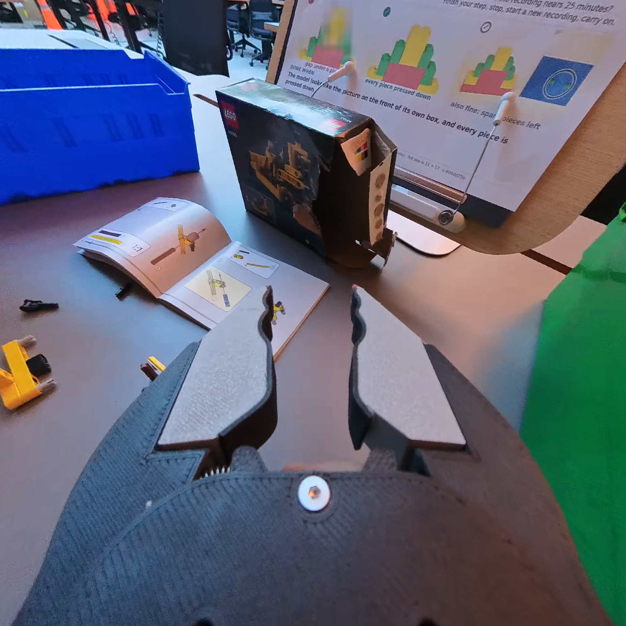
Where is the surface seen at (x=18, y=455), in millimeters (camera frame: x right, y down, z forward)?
(-172, 83, 153)

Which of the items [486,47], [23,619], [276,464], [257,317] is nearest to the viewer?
[23,619]

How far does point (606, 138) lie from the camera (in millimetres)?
177

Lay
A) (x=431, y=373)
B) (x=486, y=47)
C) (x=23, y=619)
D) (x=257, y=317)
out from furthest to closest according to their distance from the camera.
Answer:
(x=486, y=47)
(x=257, y=317)
(x=431, y=373)
(x=23, y=619)

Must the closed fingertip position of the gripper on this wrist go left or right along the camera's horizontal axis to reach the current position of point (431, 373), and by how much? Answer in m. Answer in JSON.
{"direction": "right", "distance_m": 0.037}

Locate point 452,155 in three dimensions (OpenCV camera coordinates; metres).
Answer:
(0.119, -0.134, 0.224)

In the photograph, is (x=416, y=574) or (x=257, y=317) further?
(x=257, y=317)

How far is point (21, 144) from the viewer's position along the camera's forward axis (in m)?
0.271

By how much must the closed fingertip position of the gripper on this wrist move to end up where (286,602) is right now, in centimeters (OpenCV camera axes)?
(-0.3, 5.6, -11.5)

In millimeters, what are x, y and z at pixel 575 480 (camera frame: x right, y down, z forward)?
(121, 77, 121)

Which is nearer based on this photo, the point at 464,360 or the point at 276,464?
the point at 276,464

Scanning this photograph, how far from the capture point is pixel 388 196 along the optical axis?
20.7 cm

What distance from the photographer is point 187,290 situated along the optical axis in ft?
0.771

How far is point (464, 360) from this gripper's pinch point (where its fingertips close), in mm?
151

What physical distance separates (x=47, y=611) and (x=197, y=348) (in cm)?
6.1

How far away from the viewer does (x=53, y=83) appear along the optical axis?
14.90 inches

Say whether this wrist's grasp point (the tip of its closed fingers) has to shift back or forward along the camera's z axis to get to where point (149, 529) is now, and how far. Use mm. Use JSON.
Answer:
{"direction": "back", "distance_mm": 108}

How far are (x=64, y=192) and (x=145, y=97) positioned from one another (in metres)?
0.151

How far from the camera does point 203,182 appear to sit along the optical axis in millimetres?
371

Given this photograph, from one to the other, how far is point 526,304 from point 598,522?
0.215m

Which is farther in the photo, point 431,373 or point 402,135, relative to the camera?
point 402,135

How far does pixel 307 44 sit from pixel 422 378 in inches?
14.02

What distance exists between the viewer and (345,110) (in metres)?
0.200

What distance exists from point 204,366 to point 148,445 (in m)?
0.026

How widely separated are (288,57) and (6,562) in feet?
1.458

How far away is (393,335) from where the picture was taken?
98 millimetres

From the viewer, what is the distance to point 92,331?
8.21 inches
